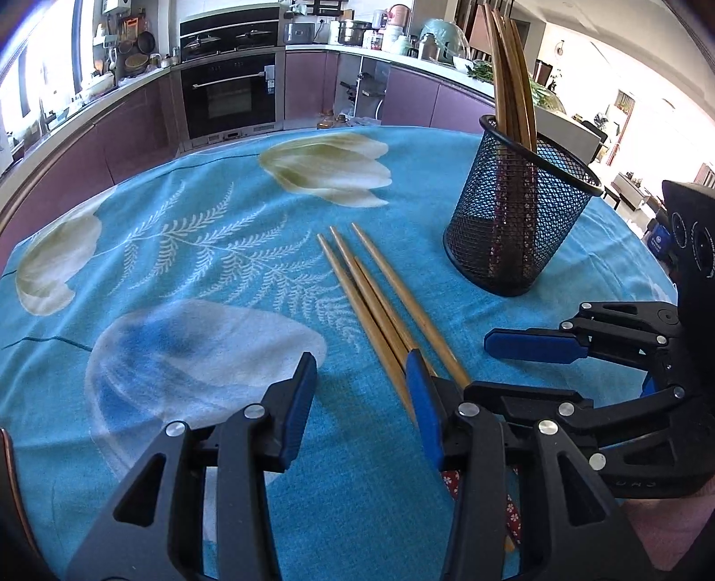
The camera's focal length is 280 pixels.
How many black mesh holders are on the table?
There is one black mesh holder.

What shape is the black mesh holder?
It is a round cup that gets narrower toward the bottom.

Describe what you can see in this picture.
A table with a blue patterned cloth has several thin wooden sticks lying on it and a black mesh holder with more sticks standing inside. Black gripper jaws with blue pads reach in from the bottom and the right side. Behind the table is a kitchen with purple cabinets and a pale countertop.

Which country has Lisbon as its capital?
Portugal

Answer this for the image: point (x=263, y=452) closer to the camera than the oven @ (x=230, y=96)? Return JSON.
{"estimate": true}

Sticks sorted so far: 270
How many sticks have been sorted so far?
270 sticks

